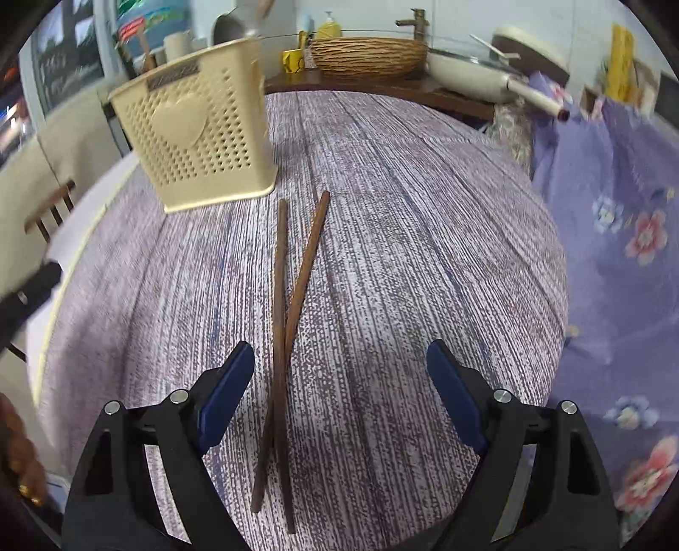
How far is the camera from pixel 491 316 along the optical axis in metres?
0.151

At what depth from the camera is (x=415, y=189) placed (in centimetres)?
23.5

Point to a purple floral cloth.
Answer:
(615, 237)

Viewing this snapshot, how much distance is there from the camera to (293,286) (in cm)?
17.3

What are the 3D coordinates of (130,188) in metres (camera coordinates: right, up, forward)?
(-0.324, 0.131, 0.290)

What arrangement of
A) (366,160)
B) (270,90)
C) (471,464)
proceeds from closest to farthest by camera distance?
1. (471,464)
2. (366,160)
3. (270,90)

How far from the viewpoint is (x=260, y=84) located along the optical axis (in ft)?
0.602

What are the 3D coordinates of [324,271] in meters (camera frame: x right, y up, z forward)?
(-0.011, 0.001, 0.180)

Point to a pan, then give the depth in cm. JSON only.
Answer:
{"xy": [467, 72], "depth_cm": 43.0}

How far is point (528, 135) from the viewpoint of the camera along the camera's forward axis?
0.464 metres

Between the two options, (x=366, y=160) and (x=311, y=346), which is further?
(x=366, y=160)

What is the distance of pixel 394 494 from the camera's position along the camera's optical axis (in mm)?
93

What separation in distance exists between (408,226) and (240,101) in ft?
0.555

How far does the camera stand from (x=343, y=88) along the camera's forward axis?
56.9cm

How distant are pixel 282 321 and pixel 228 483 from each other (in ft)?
0.346

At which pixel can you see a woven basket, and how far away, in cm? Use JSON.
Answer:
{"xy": [369, 55], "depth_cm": 51.0}

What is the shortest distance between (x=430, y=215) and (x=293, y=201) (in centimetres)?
12.2

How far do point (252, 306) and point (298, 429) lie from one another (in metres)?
0.084

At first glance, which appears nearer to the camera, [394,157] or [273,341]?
[273,341]

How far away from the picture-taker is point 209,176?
21.1 centimetres
